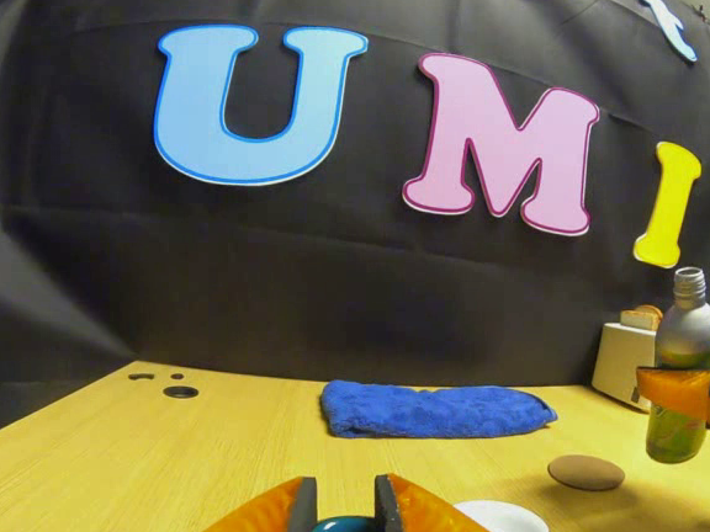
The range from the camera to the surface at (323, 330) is 24 inches.
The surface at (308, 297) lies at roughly 24 inches from the camera.
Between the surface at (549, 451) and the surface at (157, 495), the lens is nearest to the surface at (157, 495).
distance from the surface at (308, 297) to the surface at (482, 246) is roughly 12 inches
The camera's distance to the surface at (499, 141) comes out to 24 inches.
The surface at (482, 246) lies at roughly 25 inches from the camera.
